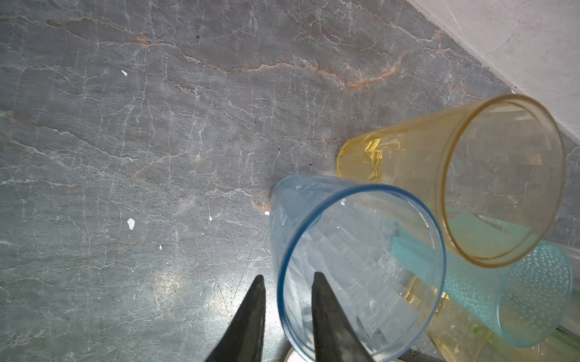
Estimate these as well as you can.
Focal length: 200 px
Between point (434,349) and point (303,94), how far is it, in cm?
Close to 37.8 cm.
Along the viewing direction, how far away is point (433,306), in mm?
100 mm from the camera.
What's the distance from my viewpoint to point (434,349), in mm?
I'd say 291 mm.
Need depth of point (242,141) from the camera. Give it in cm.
Looks like 20.7 cm.
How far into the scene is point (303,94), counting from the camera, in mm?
216 mm, roughly.
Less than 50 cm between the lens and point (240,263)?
Yes
